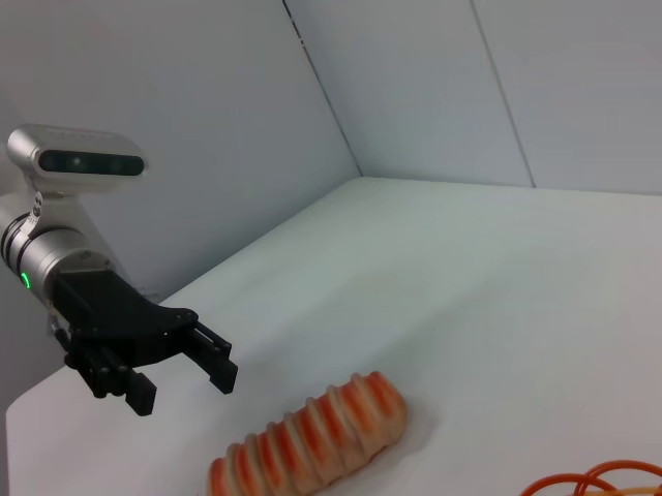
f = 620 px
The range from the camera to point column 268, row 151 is 37 inches.
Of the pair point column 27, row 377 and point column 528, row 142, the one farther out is point column 27, row 377.
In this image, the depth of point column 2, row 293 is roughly 34 inches.
